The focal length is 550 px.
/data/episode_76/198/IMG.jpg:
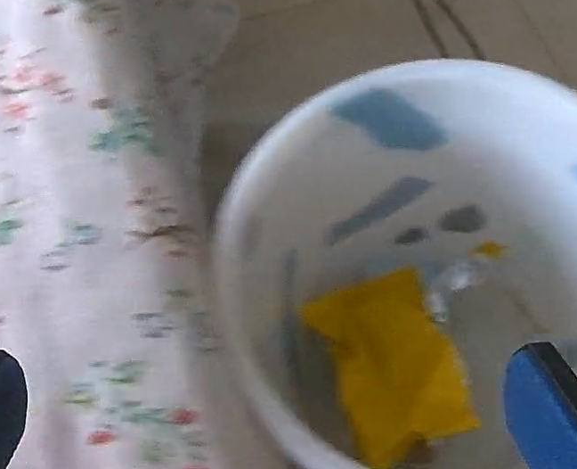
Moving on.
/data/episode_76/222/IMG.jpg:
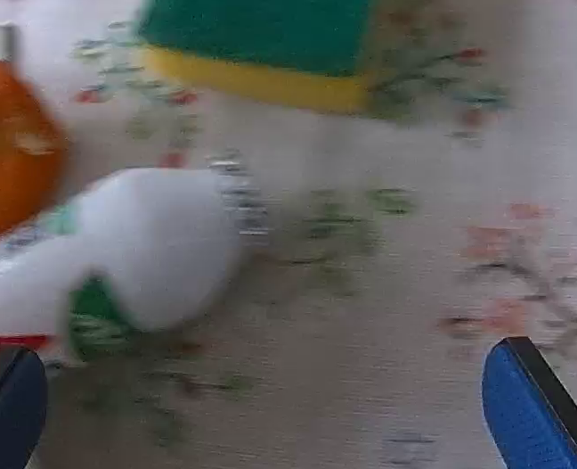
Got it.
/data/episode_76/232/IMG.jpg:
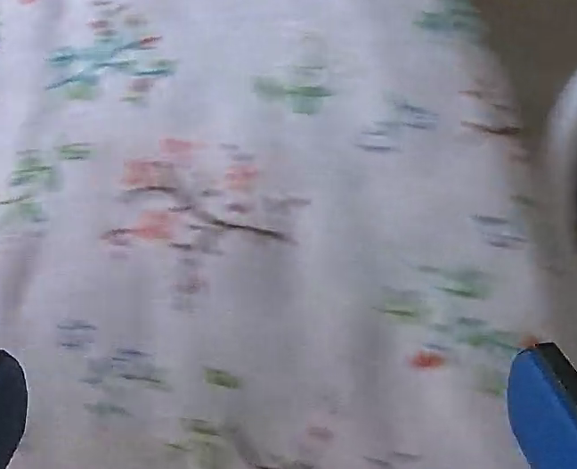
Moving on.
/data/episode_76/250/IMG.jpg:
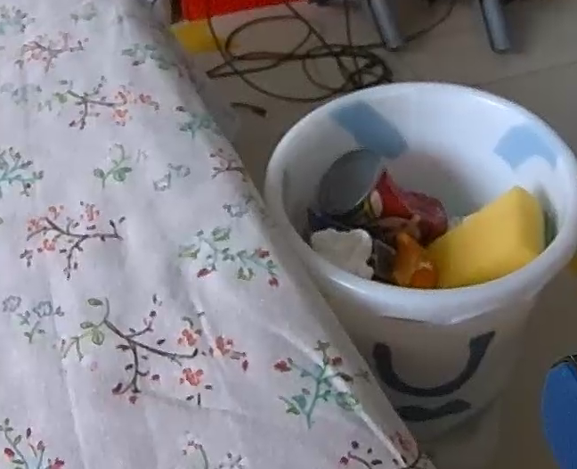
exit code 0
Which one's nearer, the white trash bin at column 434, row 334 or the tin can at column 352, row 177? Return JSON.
{"answer": "white trash bin"}
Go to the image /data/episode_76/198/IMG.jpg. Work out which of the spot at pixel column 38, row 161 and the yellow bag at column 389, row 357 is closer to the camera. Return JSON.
{"answer": "spot at pixel column 38, row 161"}
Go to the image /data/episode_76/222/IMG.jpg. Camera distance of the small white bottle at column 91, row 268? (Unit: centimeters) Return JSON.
{"answer_cm": 13.5}
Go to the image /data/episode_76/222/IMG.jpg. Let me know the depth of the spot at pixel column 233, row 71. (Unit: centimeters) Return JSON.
{"answer_cm": 15.3}
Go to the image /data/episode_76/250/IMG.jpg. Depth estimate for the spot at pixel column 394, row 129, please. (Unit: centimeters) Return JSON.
{"answer_cm": 47.7}
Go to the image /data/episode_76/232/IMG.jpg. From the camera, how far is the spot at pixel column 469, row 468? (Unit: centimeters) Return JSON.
{"answer_cm": 15.7}
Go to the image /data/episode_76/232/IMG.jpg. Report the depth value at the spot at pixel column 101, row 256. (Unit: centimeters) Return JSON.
{"answer_cm": 19.1}
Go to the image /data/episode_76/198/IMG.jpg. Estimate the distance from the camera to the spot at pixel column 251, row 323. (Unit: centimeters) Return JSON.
{"answer_cm": 25.9}
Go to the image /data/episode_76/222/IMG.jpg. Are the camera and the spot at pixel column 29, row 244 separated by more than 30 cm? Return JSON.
{"answer": false}
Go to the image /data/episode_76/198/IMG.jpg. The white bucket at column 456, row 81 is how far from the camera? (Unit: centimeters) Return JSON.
{"answer_cm": 28.9}
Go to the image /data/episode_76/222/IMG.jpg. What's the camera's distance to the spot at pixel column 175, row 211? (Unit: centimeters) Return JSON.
{"answer_cm": 13.9}
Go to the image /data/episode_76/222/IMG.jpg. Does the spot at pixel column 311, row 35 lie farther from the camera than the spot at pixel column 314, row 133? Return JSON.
{"answer": false}
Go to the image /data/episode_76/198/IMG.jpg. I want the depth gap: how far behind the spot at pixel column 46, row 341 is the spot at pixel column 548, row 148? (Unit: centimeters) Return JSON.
{"answer_cm": 7.1}
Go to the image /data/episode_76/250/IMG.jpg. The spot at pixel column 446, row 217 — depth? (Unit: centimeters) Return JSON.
{"answer_cm": 48.3}
